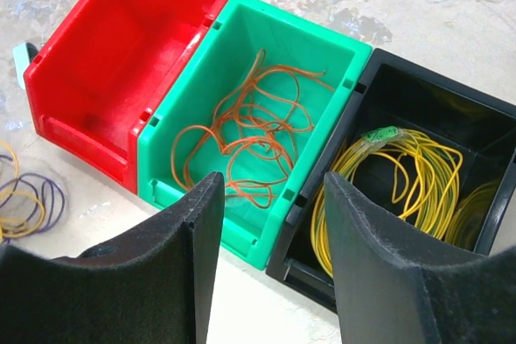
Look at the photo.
hand lateral shift for the black bin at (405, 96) (cm; use signs: + is right):
10
depth reading for the black bin (cm):
30
